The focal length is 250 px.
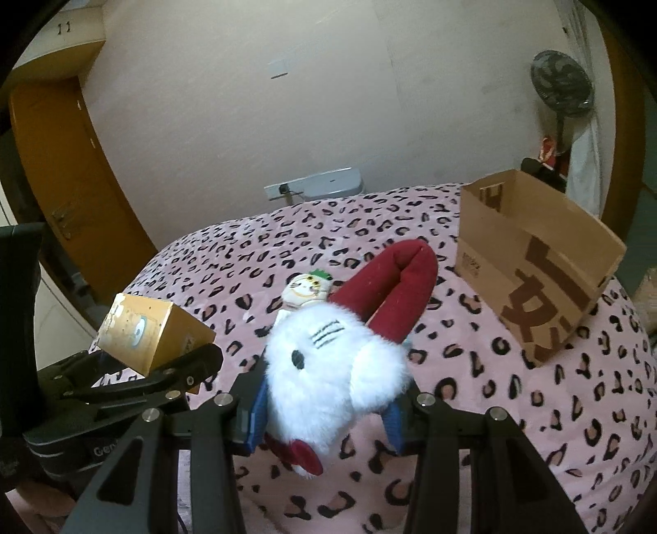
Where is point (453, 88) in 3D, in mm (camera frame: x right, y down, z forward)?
(640, -961, 837)

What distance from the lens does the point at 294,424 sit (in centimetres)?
7.8

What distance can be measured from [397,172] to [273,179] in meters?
0.692

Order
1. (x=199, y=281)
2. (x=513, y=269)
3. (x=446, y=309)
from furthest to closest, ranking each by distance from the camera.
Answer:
(x=199, y=281)
(x=446, y=309)
(x=513, y=269)

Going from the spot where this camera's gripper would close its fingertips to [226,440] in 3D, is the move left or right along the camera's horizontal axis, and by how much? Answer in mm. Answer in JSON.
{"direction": "left", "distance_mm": 29}

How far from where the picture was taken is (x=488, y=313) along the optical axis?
32.0 cm

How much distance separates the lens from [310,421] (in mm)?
75

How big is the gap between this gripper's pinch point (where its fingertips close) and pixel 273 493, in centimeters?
23.8

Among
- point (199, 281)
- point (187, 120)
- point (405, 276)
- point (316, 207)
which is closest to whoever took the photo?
point (405, 276)

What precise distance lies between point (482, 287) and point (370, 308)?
0.328 meters

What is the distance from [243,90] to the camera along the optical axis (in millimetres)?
968

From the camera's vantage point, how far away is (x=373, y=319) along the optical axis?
93 millimetres

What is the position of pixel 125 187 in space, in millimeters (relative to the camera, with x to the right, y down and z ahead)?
(-1501, -732, 1383)

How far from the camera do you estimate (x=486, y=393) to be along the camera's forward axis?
243mm

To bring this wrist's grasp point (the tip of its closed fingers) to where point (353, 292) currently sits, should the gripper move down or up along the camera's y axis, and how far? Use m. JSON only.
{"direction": "up", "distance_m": 0.033}

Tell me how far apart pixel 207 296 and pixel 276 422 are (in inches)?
19.30

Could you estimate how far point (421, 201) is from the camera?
0.600m

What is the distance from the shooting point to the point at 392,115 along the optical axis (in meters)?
1.010

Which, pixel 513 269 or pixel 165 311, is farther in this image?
pixel 513 269

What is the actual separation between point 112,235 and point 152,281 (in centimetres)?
124.6

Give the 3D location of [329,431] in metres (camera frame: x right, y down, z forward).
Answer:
(0.002, 0.048, 0.073)

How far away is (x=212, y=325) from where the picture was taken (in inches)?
17.50

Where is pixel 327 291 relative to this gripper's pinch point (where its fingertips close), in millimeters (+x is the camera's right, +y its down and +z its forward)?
(7, -25, 291)

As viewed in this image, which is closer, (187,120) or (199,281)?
(199,281)

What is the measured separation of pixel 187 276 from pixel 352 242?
0.440 m

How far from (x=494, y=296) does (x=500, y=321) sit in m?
0.040

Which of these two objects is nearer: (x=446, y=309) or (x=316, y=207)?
(x=446, y=309)
